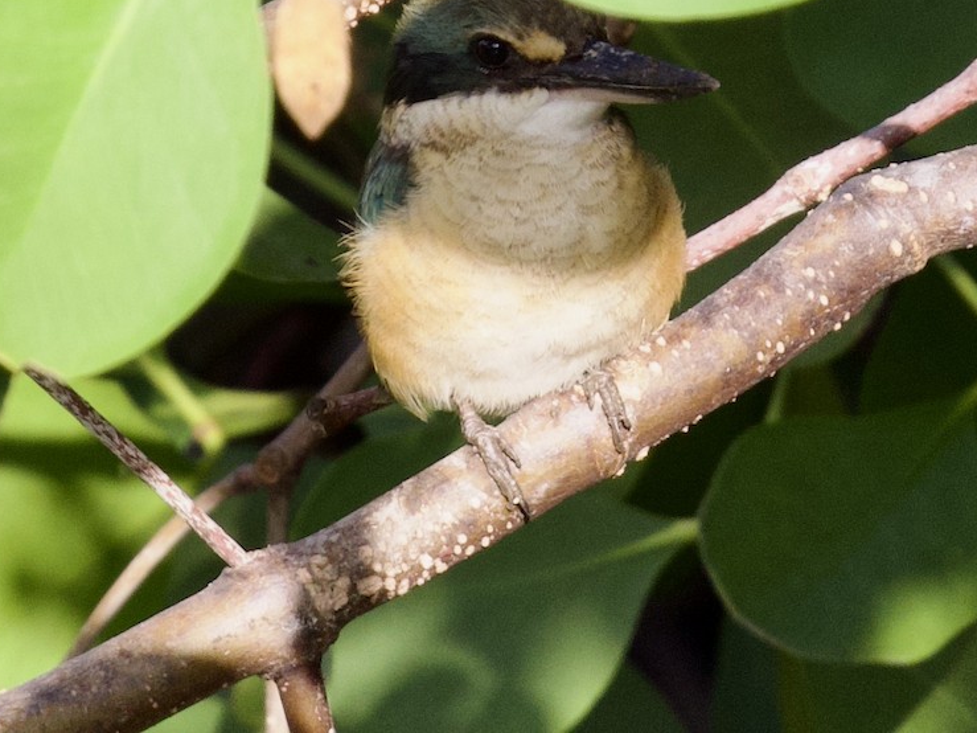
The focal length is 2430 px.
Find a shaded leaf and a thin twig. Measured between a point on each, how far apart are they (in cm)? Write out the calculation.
Shaded leaf: pixel (940, 41), depth ≈ 53.9 cm
Thin twig: pixel (238, 484), depth ≈ 53.9 cm
Gap across the image ≈ 18.4 cm
Depth gap = 53.9 − 53.9 = 0.0 cm
Straight-line distance = √(gap across the image² + depth gap²) = √(18.4² + 0.0²) = 18.4 cm
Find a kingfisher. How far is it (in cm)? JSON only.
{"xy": [514, 208], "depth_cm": 57.0}
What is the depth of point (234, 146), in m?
0.330
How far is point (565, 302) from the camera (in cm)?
56.2
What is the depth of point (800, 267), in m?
0.455
